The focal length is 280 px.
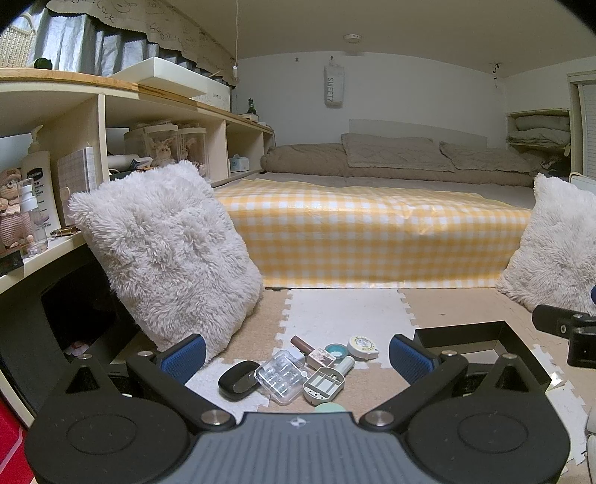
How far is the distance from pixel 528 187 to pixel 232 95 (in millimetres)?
2402

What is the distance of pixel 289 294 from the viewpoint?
0.72 m

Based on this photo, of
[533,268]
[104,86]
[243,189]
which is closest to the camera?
[104,86]

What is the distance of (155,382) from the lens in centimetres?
7.5

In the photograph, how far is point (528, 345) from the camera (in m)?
0.43

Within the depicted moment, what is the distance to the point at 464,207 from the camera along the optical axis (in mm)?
630

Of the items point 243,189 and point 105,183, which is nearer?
point 105,183

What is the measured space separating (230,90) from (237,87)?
0.07 m

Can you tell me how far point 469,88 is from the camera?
1558 millimetres

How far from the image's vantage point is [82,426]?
0.04 metres

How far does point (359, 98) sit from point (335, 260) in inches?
66.42

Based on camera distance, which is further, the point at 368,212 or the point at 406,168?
the point at 406,168

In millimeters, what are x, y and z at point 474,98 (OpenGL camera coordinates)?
(1447, 1411, -1590)

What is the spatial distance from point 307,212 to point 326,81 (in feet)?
5.38

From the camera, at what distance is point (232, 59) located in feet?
5.32

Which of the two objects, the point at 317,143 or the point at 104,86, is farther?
the point at 317,143

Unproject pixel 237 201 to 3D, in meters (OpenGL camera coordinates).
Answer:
(-0.148, 0.173, -0.667)

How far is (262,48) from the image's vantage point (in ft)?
5.04

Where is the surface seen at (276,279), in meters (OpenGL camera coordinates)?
(-0.057, -0.022, -0.756)

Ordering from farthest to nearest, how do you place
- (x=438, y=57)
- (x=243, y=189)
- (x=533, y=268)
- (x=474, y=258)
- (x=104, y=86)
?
(x=438, y=57) > (x=243, y=189) > (x=474, y=258) > (x=533, y=268) > (x=104, y=86)

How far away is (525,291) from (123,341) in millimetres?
985

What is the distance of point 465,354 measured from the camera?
444 mm

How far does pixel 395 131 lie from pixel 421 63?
2.184ft
